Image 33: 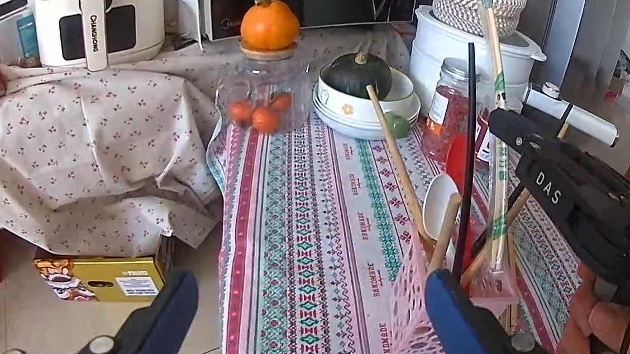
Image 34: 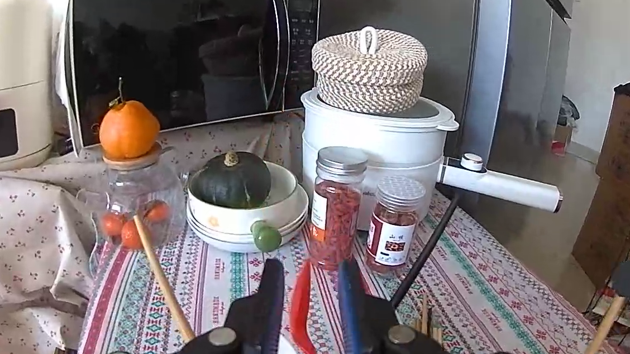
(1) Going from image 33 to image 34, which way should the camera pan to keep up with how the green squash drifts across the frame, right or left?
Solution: Left
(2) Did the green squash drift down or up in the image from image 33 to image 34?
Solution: Down
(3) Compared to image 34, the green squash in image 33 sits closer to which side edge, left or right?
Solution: Right
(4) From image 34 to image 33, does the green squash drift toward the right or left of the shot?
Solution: Right
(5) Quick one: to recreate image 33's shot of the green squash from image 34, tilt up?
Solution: No
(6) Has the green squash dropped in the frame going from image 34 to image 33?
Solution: No
